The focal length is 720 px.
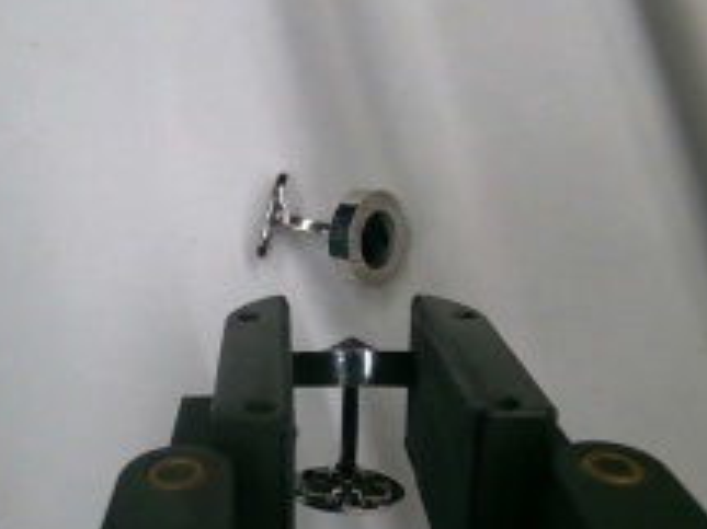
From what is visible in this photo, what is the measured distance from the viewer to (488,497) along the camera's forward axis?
0.076 metres

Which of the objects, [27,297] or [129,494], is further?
[27,297]

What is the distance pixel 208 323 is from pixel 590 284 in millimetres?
75

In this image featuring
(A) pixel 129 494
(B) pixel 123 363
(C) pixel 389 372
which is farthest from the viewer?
(B) pixel 123 363

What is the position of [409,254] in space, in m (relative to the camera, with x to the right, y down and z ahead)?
(0.011, -0.002, 0.144)

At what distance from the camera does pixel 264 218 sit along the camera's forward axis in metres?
0.143

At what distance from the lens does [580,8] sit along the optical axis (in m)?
0.156

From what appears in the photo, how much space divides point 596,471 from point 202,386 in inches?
3.31

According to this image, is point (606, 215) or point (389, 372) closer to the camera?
point (389, 372)

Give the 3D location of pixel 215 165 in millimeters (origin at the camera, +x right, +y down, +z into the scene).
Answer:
(-28, -20, 145)

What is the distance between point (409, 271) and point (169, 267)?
48mm

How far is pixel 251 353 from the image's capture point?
0.089 m

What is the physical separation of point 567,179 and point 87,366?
0.337 ft

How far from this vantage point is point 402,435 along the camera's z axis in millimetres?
120

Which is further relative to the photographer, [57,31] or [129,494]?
[57,31]

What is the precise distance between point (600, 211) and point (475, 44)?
43mm

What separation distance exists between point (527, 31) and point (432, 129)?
29 mm

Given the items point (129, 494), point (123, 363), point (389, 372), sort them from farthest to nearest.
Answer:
point (123, 363) → point (389, 372) → point (129, 494)

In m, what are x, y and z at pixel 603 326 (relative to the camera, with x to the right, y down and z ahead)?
(0.048, 0.012, 0.143)

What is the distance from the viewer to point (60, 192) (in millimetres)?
143

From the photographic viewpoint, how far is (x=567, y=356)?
0.464ft

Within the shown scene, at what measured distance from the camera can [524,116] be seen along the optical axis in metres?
0.150

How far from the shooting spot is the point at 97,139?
0.145 meters
